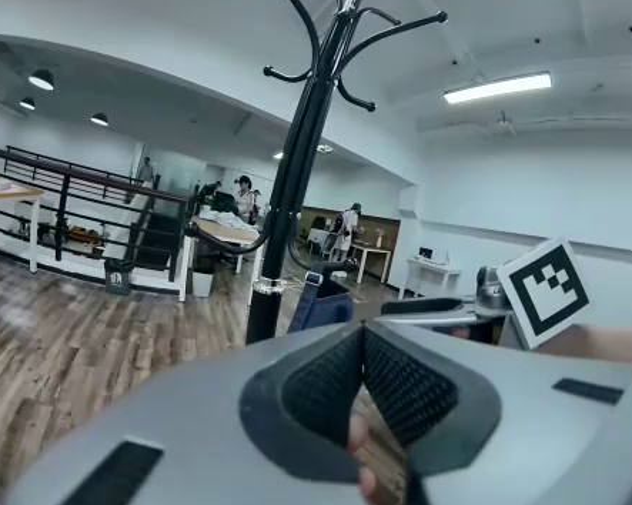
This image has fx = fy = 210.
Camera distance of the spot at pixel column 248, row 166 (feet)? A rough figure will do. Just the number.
16

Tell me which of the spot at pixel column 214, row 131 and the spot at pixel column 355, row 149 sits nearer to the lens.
spot at pixel column 355, row 149

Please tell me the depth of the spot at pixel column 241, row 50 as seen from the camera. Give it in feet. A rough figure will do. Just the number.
6

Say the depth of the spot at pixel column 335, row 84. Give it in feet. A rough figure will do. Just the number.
1

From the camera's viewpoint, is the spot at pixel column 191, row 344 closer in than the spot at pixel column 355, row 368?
No.

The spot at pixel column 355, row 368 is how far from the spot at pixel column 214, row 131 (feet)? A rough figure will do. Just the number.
18

